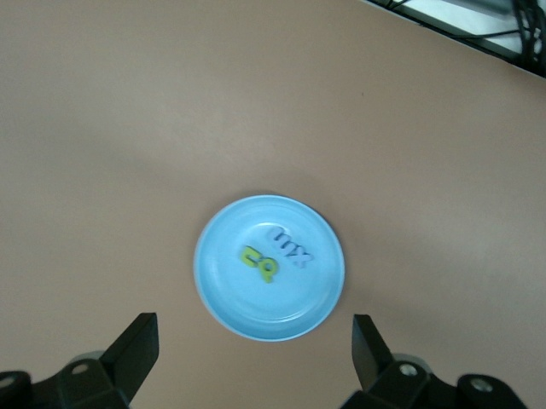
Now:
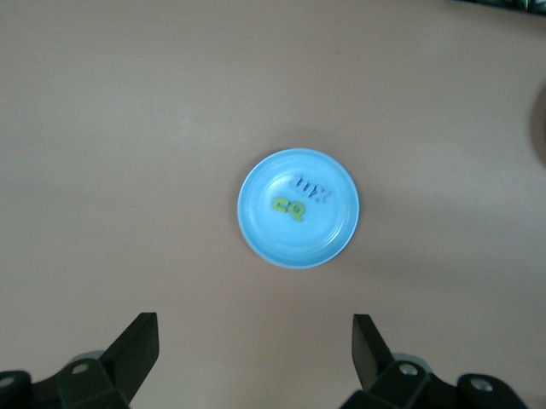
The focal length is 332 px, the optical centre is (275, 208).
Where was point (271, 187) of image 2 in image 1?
[244, 234]
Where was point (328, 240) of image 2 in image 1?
[299, 313]
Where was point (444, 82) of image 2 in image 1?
[483, 160]
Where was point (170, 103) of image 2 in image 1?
[152, 106]
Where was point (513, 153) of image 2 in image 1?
out of view
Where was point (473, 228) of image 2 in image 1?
[477, 345]
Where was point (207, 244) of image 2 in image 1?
[155, 279]
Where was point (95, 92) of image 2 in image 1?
[72, 72]
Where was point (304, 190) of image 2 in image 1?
[282, 247]
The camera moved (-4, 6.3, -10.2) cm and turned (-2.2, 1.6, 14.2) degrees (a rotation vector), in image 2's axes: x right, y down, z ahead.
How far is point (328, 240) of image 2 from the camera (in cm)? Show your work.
Same point in image 1: (299, 313)
Lens distortion: small
Without the rotation = (299, 313) rotated by (2.2, -1.6, -14.2) degrees = (313, 291)
Disparity in y = 291 - 240 = 51 px
Pixels from centre = 291 - 208 = 83 px
Depth = (focal length × move down - pixels from centre × move ahead) / disparity = (332 × 6.3 - 83 × (-10.2)) / 51 = (2091.6 - (-846.6)) / 51 = 2938.2 / 51 = 57.6 cm
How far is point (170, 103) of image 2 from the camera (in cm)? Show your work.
Same point in image 1: (152, 106)
Lens distortion: small
Without the rotation = (152, 106) rotated by (2.2, -1.6, -14.2) degrees = (117, 126)
Disparity in x = 117 - 170 = -53 px
Pixels from centre = 117 - 275 = -158 px
Depth = (focal length × move right - pixels from centre × move ahead) / disparity = (332 × (-4) - (-158) × (-10.2)) / (-53) = (-1328 - 1611.6) / (-53) = -2939.6 / (-53) = 55.5 cm
